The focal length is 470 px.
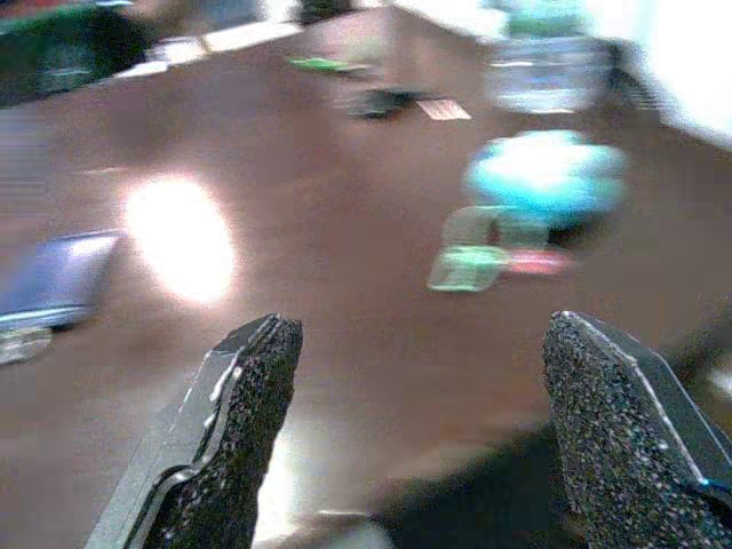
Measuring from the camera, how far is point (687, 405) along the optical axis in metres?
0.070

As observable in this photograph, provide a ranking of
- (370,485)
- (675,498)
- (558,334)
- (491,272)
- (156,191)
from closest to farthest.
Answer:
(675,498)
(558,334)
(370,485)
(491,272)
(156,191)

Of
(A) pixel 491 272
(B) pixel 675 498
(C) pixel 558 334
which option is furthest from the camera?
(A) pixel 491 272

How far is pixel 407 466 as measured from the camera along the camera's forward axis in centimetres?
22.9

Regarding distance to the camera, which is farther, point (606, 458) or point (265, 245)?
point (265, 245)

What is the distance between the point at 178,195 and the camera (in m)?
0.475

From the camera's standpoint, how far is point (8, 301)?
1.198ft

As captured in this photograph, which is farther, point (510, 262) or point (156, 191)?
point (156, 191)

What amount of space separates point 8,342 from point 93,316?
2.26 inches

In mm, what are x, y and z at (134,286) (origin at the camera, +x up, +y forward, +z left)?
(-10, 359, 182)

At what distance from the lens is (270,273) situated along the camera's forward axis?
34.6 cm

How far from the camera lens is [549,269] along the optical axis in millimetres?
310

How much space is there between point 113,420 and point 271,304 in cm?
11.4

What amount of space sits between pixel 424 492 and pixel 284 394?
0.508 ft

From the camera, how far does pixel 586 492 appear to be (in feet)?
0.269

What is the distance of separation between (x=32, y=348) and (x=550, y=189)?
378 millimetres

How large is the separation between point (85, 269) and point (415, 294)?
280 mm

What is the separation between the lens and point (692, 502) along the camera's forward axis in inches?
2.39

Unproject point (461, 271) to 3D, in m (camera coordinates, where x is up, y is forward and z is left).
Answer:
(0.001, 0.318, -0.062)

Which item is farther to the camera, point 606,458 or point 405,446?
point 405,446

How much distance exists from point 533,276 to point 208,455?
0.276 meters

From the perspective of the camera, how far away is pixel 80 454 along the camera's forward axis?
25.1 cm

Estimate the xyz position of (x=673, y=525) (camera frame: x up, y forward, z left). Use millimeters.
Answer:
(-34, 62, -41)
